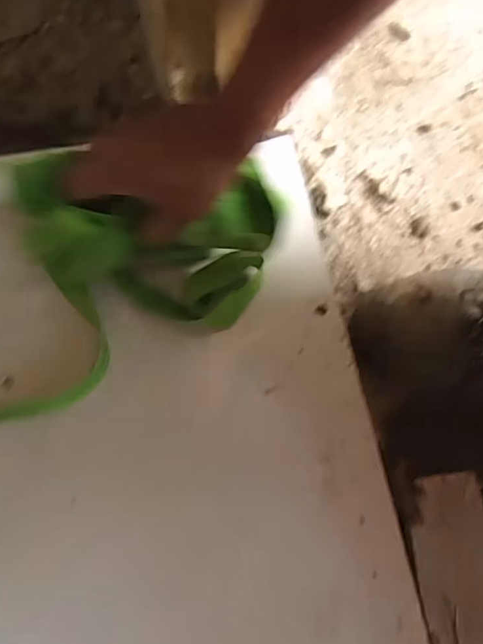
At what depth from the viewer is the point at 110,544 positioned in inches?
14.26

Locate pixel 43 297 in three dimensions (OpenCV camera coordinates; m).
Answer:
(-0.164, -0.020, 0.421)

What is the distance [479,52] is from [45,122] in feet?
1.666

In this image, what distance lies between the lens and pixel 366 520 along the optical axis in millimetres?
383

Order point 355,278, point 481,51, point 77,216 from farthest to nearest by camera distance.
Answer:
point 481,51
point 355,278
point 77,216

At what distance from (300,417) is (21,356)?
22.9 cm

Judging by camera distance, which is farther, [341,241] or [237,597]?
[341,241]

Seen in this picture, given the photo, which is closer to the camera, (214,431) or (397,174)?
(214,431)

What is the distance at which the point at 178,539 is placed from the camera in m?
0.371

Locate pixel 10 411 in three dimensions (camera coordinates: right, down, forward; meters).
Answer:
(-0.178, 0.070, 0.391)

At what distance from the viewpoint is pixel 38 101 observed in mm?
533

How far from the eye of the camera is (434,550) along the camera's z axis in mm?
416

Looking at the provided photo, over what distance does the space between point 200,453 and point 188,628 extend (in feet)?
0.394

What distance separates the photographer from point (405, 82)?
607 mm

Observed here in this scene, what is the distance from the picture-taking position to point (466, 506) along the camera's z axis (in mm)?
430

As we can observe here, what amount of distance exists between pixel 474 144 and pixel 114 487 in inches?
20.49

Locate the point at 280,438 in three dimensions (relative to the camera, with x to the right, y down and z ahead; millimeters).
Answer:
(30, 92, 402)

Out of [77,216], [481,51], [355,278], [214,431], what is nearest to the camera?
[77,216]

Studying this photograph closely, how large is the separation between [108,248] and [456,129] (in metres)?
0.429

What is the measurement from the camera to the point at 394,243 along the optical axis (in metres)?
0.527

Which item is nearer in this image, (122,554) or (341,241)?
(122,554)

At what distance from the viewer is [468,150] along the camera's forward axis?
1.906 ft

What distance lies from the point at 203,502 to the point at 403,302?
0.764ft
